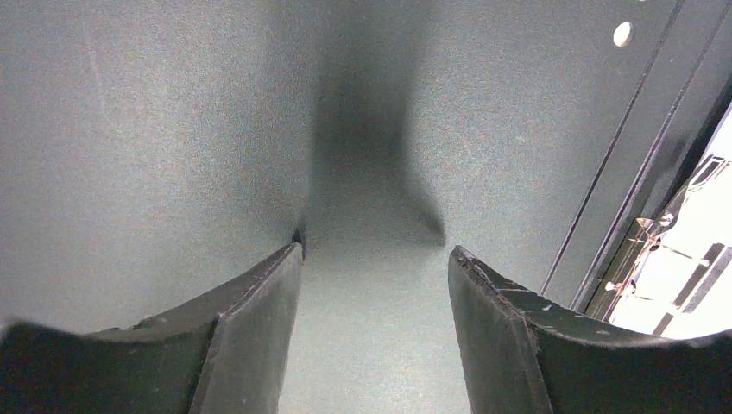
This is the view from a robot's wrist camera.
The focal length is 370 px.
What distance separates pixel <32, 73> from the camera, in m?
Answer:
0.118 m.
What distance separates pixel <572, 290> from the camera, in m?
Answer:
0.178 m.
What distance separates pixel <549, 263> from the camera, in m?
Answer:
0.170 m.
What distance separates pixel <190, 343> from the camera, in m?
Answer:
0.062 m.
